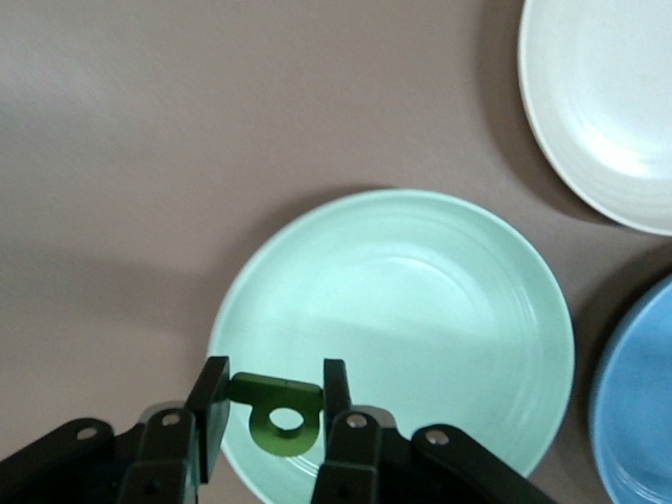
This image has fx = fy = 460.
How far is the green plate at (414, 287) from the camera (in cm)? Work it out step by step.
Real size ≈ 18.3 cm
Opposite edges: (258, 251), (573, 370)
Size in the image = √((573 - 258)² + (370 - 251)²) = 337 px
Distance from the camera = focal length · real size / size in the image = 460 · 18.3 / 337 = 25.0 cm
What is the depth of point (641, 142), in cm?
26.1
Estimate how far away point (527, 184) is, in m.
0.263
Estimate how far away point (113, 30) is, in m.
0.235
